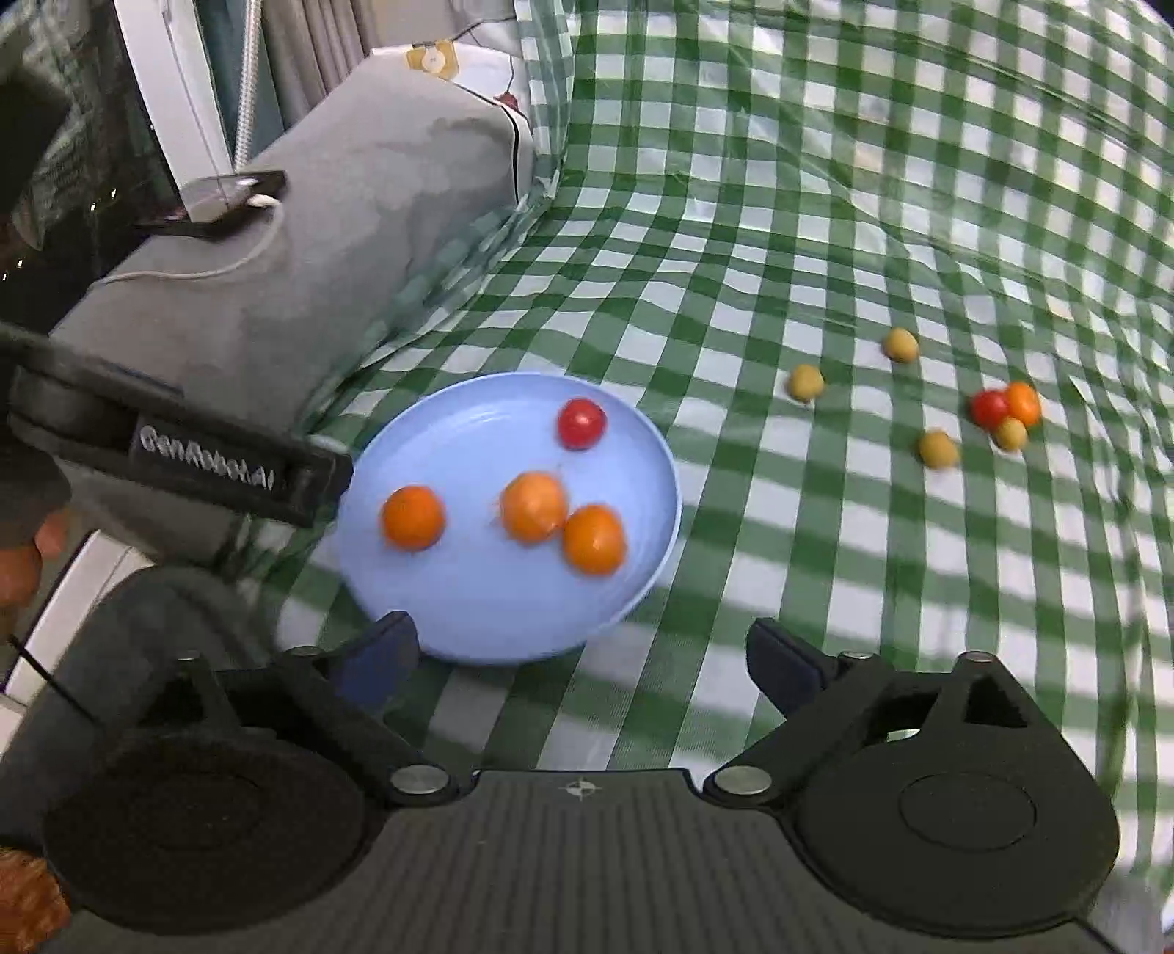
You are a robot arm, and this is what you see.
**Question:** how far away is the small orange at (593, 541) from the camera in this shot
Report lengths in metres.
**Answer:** 0.282 metres

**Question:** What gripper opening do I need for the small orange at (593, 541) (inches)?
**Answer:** 1.3 inches

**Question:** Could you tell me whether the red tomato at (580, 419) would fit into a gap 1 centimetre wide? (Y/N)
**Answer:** N

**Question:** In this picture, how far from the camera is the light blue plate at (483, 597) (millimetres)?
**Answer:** 292 millimetres

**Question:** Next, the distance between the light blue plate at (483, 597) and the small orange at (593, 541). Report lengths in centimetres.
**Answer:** 6.8 centimetres

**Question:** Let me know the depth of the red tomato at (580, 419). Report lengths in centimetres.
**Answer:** 33.3 centimetres

